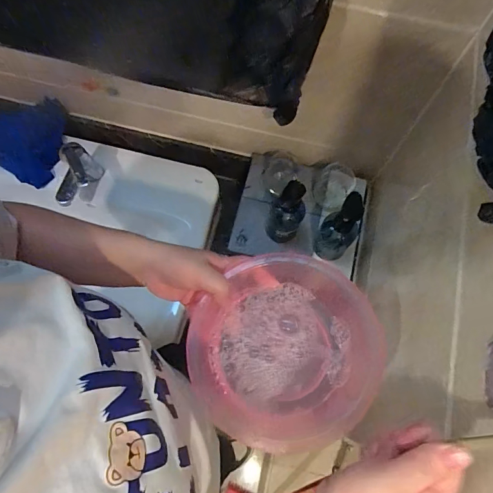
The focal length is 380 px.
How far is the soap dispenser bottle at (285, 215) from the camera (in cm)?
70.2
